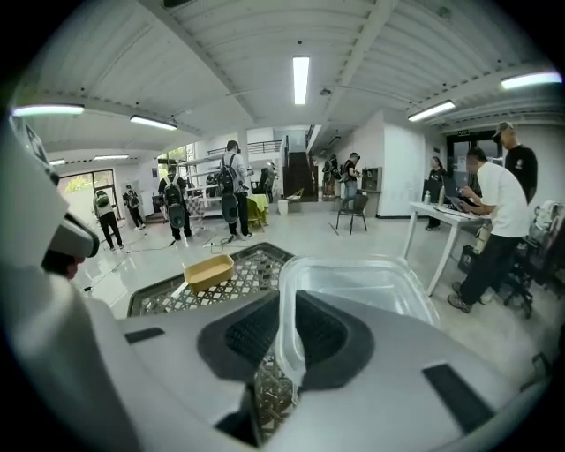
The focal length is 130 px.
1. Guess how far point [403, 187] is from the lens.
272 cm.
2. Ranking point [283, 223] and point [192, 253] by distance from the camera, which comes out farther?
Point [283, 223].
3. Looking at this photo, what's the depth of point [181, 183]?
211 cm.
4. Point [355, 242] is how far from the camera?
197 cm.
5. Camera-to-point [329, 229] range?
258 cm.
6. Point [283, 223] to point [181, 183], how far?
231 cm.
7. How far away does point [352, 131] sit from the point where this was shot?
380 cm.
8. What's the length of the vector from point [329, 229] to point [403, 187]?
235 cm.
